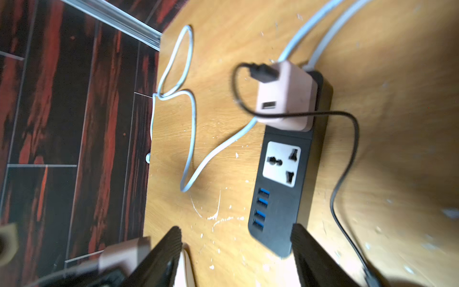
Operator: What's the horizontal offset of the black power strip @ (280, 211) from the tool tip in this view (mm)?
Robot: 39 millimeters right
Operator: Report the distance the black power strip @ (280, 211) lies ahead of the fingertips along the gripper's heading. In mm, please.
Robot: 44 millimeters
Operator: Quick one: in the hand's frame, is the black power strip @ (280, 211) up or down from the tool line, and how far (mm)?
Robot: 31 millimeters down
